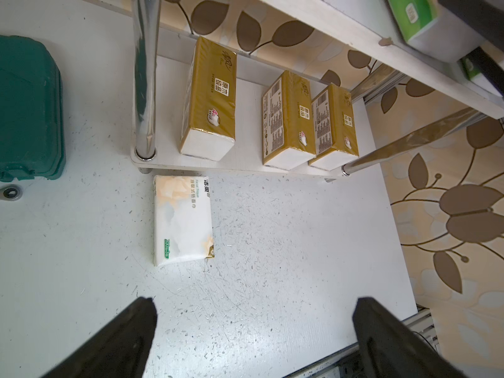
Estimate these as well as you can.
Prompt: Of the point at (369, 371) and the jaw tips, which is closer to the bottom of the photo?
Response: the point at (369, 371)

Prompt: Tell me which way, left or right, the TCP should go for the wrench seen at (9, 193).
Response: left

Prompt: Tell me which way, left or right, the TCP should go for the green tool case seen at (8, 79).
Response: left

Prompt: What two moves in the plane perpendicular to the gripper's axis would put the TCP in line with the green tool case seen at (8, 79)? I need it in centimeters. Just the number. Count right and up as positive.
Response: (-32.8, 8.2)

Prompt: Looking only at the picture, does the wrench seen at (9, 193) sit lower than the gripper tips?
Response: no

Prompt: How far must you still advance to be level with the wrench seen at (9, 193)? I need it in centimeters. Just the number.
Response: 19.8

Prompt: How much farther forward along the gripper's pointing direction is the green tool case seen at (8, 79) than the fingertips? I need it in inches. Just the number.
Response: 9.8

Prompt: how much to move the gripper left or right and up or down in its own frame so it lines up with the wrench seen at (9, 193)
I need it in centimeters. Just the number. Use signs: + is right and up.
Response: (-34.3, -5.1)

